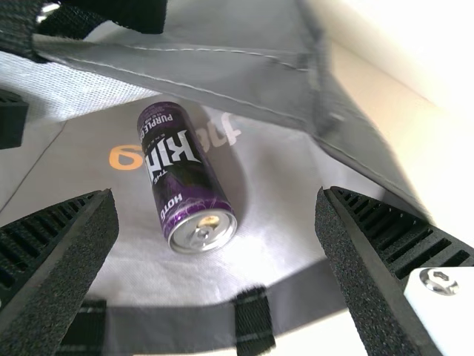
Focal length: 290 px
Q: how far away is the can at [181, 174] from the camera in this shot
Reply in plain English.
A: Maybe 24.1 centimeters.
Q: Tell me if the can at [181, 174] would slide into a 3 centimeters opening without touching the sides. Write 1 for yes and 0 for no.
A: 0
